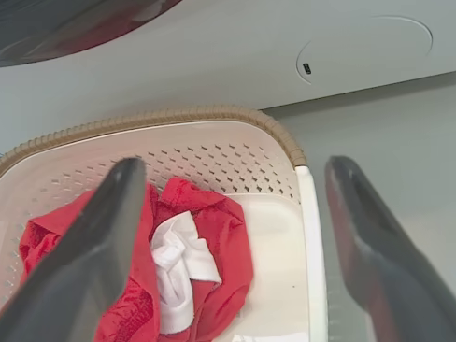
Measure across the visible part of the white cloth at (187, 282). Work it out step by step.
Actual span ≈ 8.4 cm
Edges: (180, 214), (192, 320)
Span in the image = √((192 − 180)² + (320 − 214)²) = 107 px
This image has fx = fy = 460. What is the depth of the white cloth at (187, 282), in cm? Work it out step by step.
Distance from the camera = focal length × actual span / span in the image = 460 × 8.4 / 107 = 36.1 cm
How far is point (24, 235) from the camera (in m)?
0.384
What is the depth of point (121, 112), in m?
0.446
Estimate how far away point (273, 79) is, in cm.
40.7
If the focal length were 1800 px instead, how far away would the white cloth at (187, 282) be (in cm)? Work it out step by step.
Distance from the camera = focal length × actual span / span in the image = 1800 × 8.4 / 107 = 141.3 cm
